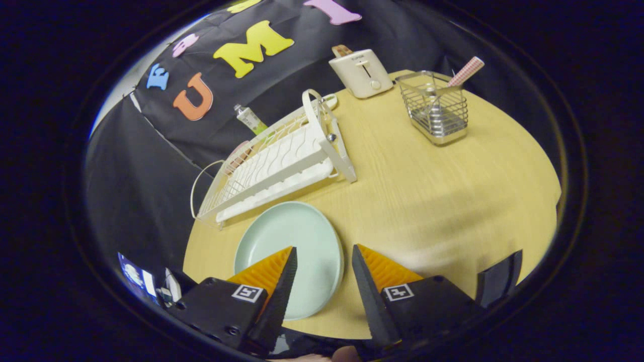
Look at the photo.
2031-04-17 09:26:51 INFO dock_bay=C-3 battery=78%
Please determine how far apart the spot at (205, 166) and the table at (427, 201) are.
133.9cm

I need to know if the spot at (372, 228) is closer than 7.3cm to the camera. Write 1 for yes and 0 for no.
0

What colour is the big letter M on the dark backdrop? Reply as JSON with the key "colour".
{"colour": "yellow"}

Which sits closer to the camera, the spot at (424, 195) or the spot at (222, 111), in this frame?
the spot at (424, 195)

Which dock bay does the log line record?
The log line records dock bay C-3.

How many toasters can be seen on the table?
There is one toaster on the table.

Give the depth of the table at (427, 201) relative to the camera.
15.0cm

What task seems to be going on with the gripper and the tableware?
The gripper seems to be about to pick up a plate, perhaps to put it in the dish rack.

